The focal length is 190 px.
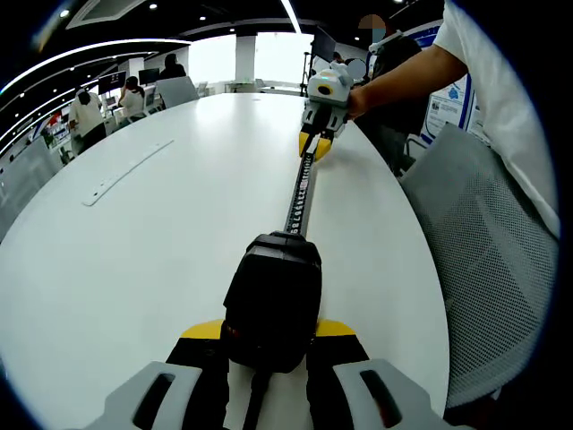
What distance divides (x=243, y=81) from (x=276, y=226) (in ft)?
20.006

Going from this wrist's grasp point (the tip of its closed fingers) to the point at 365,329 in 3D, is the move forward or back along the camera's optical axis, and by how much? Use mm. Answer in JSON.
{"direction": "forward", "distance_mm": 25}

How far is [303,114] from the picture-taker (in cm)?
32.4

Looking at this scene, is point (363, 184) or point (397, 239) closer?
point (397, 239)

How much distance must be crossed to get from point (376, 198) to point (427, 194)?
4.62 inches

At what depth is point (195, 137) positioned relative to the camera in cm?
44.7

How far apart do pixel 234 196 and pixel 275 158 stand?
14.9cm

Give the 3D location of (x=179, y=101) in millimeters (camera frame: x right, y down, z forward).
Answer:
(-768, -996, 1112)

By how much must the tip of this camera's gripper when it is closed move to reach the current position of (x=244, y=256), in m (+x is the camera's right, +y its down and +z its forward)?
(-0.018, -0.045, -0.030)

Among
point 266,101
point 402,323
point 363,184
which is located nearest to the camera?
point 402,323

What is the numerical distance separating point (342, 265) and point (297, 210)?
0.089 m

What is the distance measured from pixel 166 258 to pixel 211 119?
625mm

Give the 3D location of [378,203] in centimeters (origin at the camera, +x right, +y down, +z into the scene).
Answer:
(16.8, -3.9, 27.9)

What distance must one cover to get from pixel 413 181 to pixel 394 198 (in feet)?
0.283

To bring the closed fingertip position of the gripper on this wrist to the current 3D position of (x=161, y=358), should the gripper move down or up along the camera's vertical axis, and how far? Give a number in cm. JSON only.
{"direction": "down", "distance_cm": 5.0}

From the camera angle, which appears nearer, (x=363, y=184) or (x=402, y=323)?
(x=402, y=323)

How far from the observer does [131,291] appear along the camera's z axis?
0.470ft

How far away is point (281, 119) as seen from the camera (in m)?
0.621

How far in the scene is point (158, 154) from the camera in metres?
0.368

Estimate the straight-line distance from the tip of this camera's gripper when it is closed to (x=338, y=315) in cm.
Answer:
6.7

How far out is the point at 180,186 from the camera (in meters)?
0.273

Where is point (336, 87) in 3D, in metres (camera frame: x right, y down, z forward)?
(0.104, -0.244, 0.252)

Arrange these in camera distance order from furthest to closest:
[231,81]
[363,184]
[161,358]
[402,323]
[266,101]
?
[231,81], [266,101], [363,184], [402,323], [161,358]

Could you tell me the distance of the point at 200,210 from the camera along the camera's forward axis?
0.235 metres

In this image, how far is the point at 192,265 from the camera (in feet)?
0.579

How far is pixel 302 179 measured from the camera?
11.29 inches

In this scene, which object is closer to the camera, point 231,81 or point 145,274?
point 145,274
